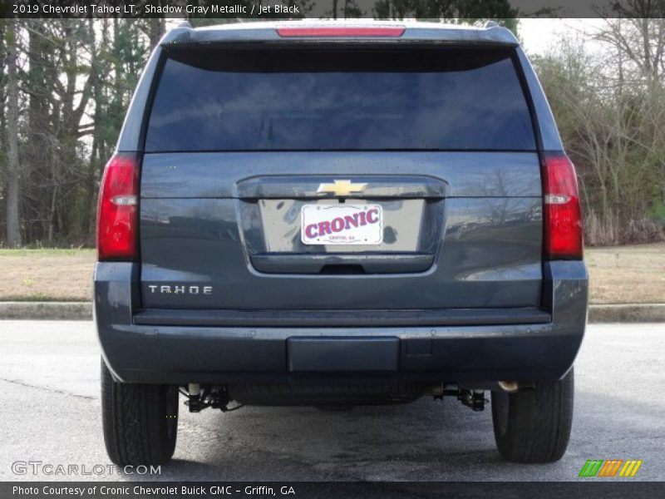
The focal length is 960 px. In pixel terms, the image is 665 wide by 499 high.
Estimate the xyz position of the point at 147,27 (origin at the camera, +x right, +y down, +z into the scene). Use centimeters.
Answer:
(-686, -822, 3562)

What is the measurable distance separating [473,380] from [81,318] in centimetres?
790

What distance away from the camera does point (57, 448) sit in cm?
477

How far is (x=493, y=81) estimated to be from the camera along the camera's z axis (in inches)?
148

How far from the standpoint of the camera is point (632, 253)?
62.3 ft

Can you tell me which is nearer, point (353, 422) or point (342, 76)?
point (342, 76)

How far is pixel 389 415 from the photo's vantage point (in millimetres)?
5699

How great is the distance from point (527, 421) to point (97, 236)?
202cm

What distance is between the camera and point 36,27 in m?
30.8

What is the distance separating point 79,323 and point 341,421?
18.4 feet

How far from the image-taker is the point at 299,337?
11.6 feet

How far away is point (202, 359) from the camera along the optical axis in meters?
3.60

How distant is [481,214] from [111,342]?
1.49 meters

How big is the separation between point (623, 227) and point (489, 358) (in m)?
21.0

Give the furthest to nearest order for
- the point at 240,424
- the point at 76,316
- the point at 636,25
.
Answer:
the point at 636,25, the point at 76,316, the point at 240,424

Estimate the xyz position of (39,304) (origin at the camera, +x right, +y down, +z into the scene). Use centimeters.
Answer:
(-335, 63, 1097)

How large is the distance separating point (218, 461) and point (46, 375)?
2845mm

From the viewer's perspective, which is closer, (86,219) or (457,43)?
(457,43)

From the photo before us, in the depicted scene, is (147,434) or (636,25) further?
(636,25)

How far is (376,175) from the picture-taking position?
3.61 m

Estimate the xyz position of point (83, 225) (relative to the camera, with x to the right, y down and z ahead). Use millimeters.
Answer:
(-10364, -986, 39969)

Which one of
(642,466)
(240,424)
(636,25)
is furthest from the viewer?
(636,25)

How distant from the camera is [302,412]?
5.78 meters
